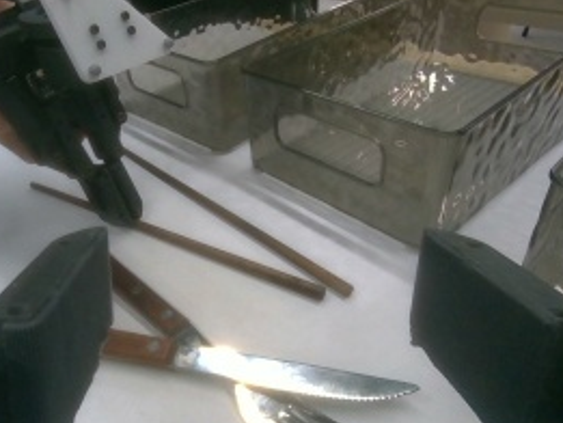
<question>Distance of the serrated knife located at 270,374 relative to point 402,387 (inches)? Roughly is fine. Use a full sentence.</question>
<answer>A straight line from point 402,387 to the serrated knife located at 270,374 would be 2 inches long.</answer>
<question>If I'm looking through this camera, how far away is the serrated knife located at 270,374 (inches)? Roughly is fine. Use a full sentence.</question>
<answer>The distance between the lens and the serrated knife located at 270,374 is 8 inches.</answer>
<question>Find the distance between point 348,171 and the camera. [inches] Roughly is fine. Use a full sentence.</question>
<answer>In camera coordinates, point 348,171 has a depth of 12 inches.</answer>
<question>Compare the depth of point 527,298 and point 445,78. Which is farther? Use a full sentence.</question>
<answer>Out of point 527,298 and point 445,78, the one further from the camera is point 445,78.</answer>
<question>How far back from the lens is point 391,39 (inches)? Roughly is fine. Use a full sentence.</question>
<answer>In camera coordinates, point 391,39 has a depth of 17 inches.</answer>
